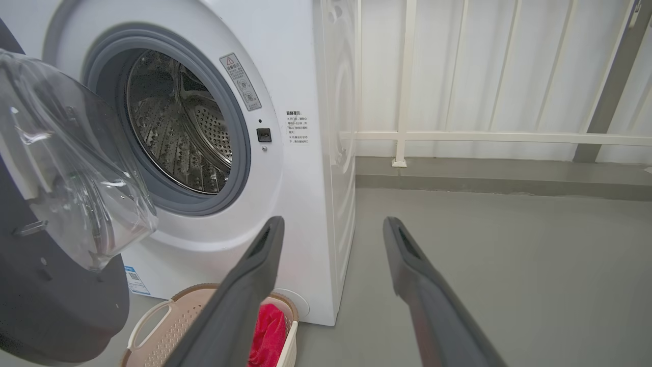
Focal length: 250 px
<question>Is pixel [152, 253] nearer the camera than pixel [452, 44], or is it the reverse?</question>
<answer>Pixel [152, 253]</answer>
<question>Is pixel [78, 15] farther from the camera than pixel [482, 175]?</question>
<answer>No</answer>
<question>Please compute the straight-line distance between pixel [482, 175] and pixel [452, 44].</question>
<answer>623 mm</answer>
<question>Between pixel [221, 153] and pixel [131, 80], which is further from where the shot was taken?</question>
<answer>Pixel [221, 153]</answer>
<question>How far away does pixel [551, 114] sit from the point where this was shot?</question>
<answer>1167 mm</answer>
